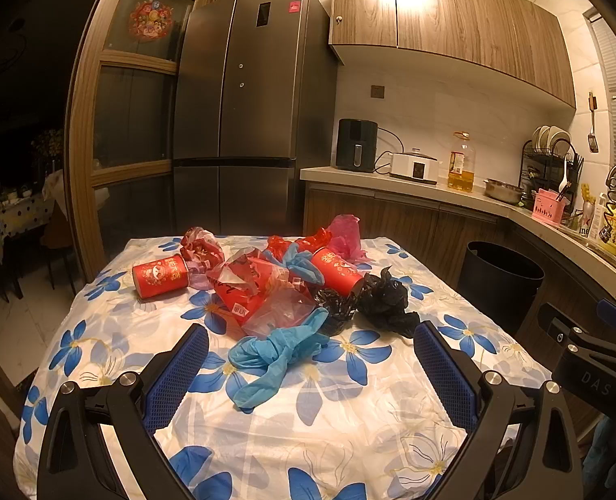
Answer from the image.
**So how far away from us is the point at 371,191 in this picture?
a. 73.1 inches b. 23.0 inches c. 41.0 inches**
c. 41.0 inches

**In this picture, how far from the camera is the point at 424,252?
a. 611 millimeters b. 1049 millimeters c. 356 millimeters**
b. 1049 millimeters

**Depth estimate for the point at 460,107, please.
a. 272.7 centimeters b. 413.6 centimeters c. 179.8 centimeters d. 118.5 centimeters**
d. 118.5 centimeters

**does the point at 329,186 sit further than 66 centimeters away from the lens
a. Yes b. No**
a. Yes

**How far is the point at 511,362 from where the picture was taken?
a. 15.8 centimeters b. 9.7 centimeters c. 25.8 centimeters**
c. 25.8 centimeters

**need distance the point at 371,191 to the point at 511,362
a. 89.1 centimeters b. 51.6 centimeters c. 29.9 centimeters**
a. 89.1 centimeters

